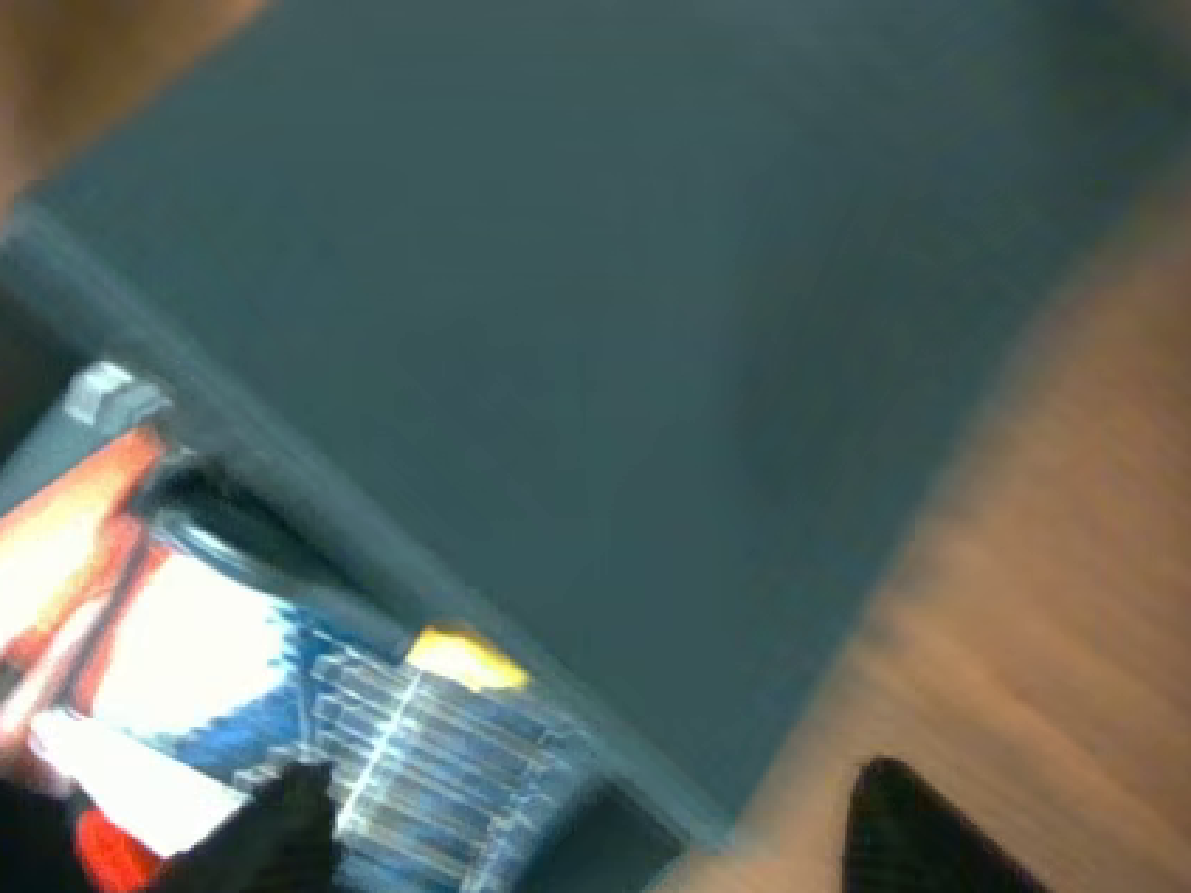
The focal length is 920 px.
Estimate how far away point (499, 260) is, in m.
0.200
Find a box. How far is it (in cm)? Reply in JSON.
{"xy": [570, 277], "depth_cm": 20.5}
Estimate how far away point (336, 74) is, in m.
0.196
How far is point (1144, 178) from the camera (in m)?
0.251
